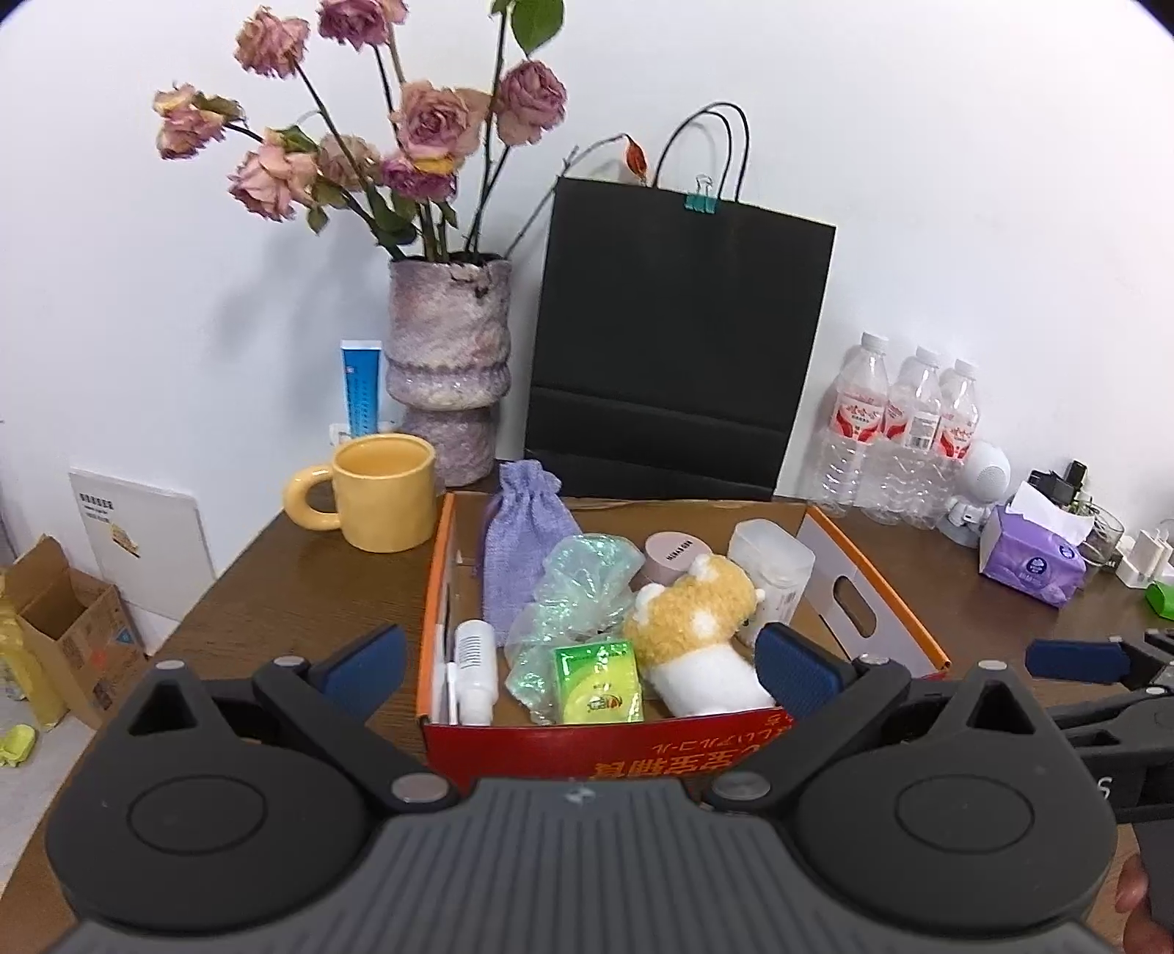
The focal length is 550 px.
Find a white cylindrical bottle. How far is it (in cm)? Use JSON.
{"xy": [474, 665], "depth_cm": 32.7}
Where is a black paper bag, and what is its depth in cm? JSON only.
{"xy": [676, 346], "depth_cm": 47.6}
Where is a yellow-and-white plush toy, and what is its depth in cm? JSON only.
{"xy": [698, 646], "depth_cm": 31.8}
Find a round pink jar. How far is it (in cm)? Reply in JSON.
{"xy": [670, 551], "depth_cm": 42.4}
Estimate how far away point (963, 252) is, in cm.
50.1
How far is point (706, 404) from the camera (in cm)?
49.6
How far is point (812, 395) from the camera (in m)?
0.611
